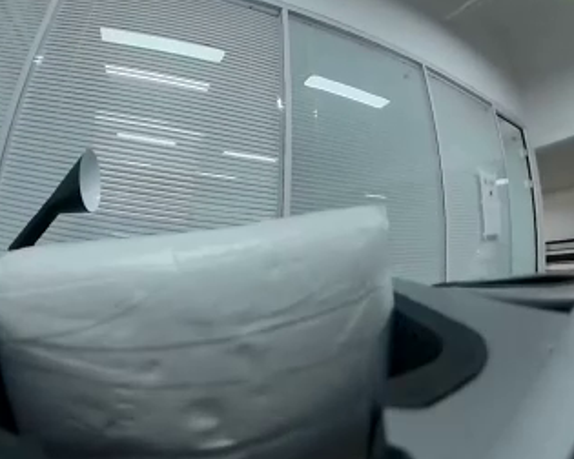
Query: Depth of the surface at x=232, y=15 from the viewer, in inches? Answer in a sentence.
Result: The distance between the lens and the surface at x=232, y=15 is 38.8 inches.
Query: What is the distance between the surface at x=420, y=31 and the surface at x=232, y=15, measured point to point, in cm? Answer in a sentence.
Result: The estimated distance from the surface at x=232, y=15 to the surface at x=420, y=31 is 152.6 centimetres.
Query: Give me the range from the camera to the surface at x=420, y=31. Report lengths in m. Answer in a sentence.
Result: The camera sees the surface at x=420, y=31 at a depth of 1.713 metres.
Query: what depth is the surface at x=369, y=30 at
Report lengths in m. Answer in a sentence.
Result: From where the picture was taken, the surface at x=369, y=30 is about 1.415 metres away.
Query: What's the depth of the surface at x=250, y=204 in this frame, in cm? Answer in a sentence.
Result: The surface at x=250, y=204 is at a depth of 102.3 centimetres.
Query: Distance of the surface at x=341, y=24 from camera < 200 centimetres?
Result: yes
